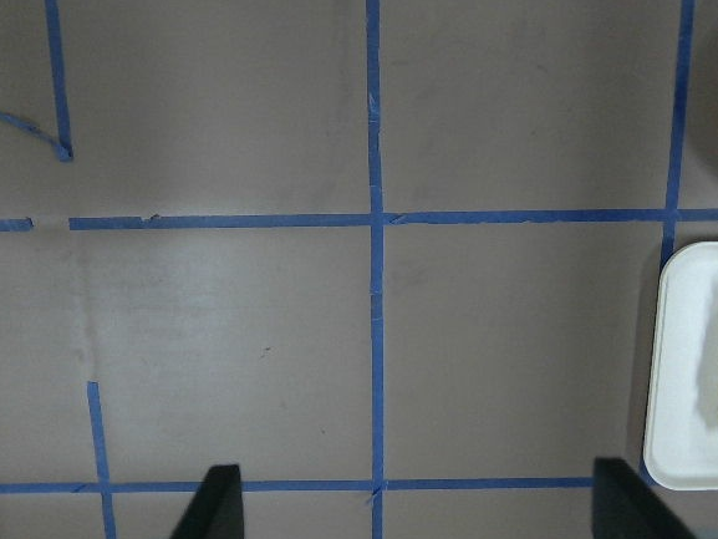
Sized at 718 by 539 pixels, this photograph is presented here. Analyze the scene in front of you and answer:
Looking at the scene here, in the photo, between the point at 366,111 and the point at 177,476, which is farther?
the point at 177,476

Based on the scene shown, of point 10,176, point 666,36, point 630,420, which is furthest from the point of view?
point 630,420

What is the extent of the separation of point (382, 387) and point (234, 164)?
0.223 metres

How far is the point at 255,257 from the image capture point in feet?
1.565

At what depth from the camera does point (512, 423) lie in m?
0.504

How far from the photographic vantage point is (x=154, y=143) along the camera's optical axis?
458 mm

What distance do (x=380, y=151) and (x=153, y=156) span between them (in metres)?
0.179

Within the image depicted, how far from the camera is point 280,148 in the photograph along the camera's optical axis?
45.7 centimetres

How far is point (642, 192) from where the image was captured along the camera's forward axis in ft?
1.503

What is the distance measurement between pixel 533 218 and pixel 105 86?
352 millimetres

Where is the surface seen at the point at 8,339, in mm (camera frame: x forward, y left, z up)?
(497, 298, -59)

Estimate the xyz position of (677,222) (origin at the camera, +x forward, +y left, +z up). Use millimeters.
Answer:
(463, -258, 38)

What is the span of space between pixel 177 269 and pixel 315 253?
0.115m

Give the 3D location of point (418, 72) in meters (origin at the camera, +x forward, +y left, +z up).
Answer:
(0.442, -0.046, 0.151)

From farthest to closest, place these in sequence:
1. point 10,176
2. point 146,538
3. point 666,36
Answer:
point 146,538, point 10,176, point 666,36

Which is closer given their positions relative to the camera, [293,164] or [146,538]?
[293,164]

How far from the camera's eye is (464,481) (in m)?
0.517

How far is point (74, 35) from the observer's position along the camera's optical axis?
44.2 centimetres

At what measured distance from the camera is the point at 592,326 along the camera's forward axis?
1.587 ft

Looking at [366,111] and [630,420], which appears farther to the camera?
[630,420]

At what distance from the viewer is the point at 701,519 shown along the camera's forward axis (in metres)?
0.521

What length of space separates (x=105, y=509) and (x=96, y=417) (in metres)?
0.091

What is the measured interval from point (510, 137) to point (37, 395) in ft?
1.492
